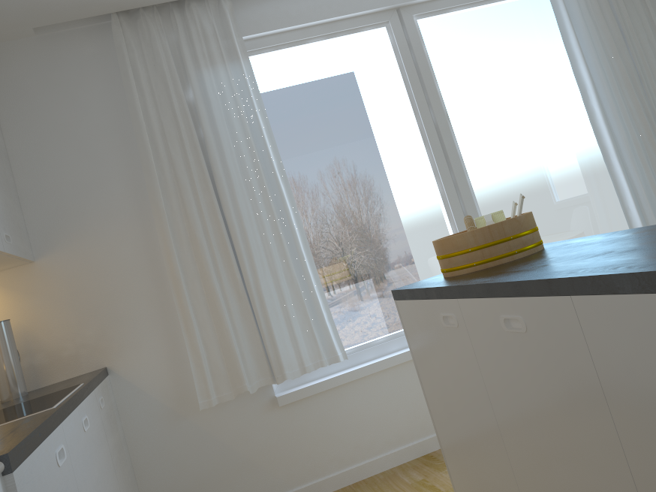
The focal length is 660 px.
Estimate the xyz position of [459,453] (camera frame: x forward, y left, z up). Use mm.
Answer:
(2422, -463, -725)

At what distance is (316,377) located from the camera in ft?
11.9

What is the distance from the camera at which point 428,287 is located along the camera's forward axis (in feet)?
7.37

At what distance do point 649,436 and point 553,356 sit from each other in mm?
294

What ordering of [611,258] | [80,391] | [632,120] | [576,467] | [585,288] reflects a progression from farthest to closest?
[632,120] > [80,391] > [576,467] > [611,258] > [585,288]

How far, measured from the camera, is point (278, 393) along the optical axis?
3.55 metres

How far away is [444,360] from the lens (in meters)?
2.29

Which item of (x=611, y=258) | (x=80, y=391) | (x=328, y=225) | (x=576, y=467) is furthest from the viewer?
(x=328, y=225)

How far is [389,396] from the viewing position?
3643mm

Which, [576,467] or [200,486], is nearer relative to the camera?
[576,467]

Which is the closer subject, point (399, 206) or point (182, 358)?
point (182, 358)

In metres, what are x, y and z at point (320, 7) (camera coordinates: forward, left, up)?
(3.75, 0.05, 1.38)

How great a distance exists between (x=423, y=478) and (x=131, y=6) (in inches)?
110

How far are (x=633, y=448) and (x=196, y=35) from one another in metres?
2.93

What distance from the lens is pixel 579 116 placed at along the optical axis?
13.7 feet

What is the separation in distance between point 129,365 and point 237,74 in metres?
1.62

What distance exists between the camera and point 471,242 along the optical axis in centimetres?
230

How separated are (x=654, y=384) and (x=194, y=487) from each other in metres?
2.62

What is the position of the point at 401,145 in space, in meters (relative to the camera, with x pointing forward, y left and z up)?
(3.89, -0.44, 0.59)

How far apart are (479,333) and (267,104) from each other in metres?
2.20

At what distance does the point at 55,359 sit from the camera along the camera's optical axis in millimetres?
3288

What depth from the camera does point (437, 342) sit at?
7.55 ft
